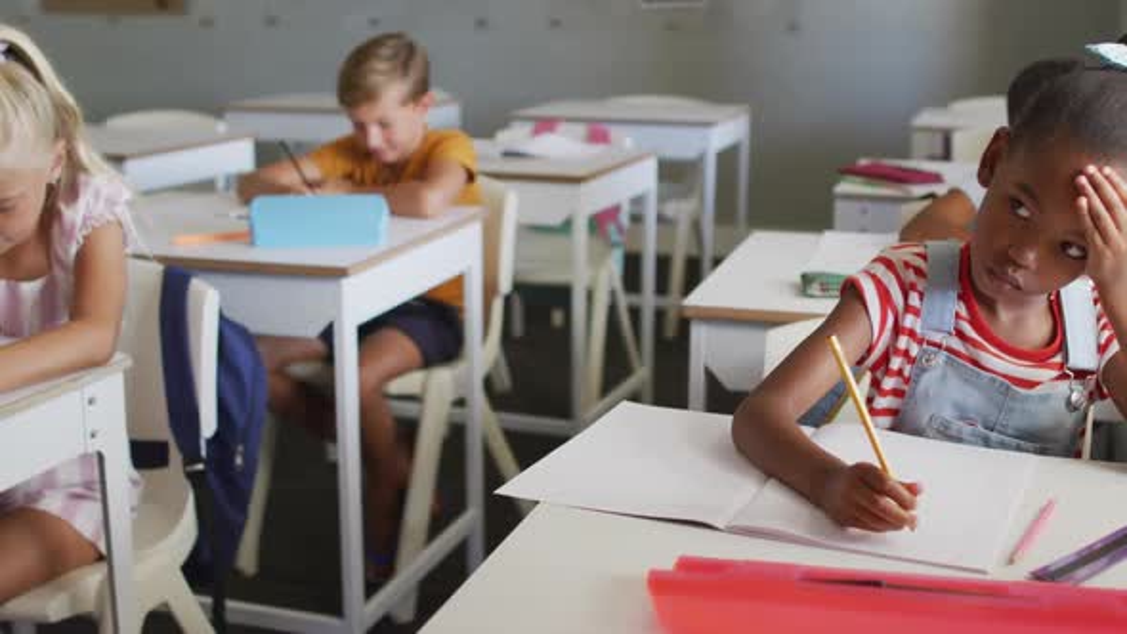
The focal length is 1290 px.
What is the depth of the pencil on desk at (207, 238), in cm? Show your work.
Endpoints: (173, 239), (250, 236)
True size ≈ 13.2 cm
Size in the image = sqrt((250 - 173)^2 + (239 - 236)^2) = 77 px
Distance = focal length * true size / size in the image = 1290 * 13.2 / 77 = 221.1 cm
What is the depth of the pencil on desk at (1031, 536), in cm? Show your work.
Endpoints: (1054, 499), (1009, 565)
True size ≈ 5.8 cm
Size in the image = sqrt((1054 - 1009)^2 + (565 - 499)^2) = 80 px
Distance = focal length * true size / size in the image = 1290 * 5.8 / 80 = 93.5 cm
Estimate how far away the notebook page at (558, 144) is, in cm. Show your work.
Endpoints: (498, 146), (608, 146)
True size ≈ 29.0 cm
Size in the image = 608 - 498 = 110 px
Distance = focal length * true size / size in the image = 1290 * 29.0 / 110 = 340.1 cm
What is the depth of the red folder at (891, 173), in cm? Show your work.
Endpoints: (845, 165), (943, 182)
True size ≈ 22.3 cm
Size in the image = sqrt((943 - 845)^2 + (182 - 165)^2) = 99 px
Distance = focal length * true size / size in the image = 1290 * 22.3 / 99 = 290.6 cm
